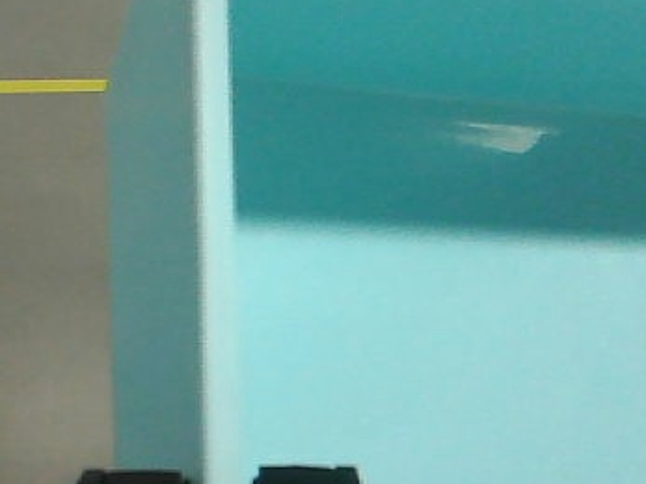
how far away is the blue bin at (522,419) from the camera in this shot
A. 41.0cm
B. 24.2cm
C. 14.3cm
D. 69.3cm
=> B
Taking 9cm as the threshold, is the surface at (161,317) beyond it from the camera?
A. No
B. Yes
=> B
How much distance separates the camera from the surface at (47,90)?
A. 120.3cm
B. 213.3cm
=> B
what depth is the surface at (267,475) at
A. 20.8cm
B. 14.8cm
C. 10.5cm
=> C
What's the distance between the surface at (218,10) and the blue bin at (522,419)?
A. 21.5cm
B. 14.9cm
=> B
Is the surface at (211,291) at less than 6cm from the camera?
A. No
B. Yes
=> A
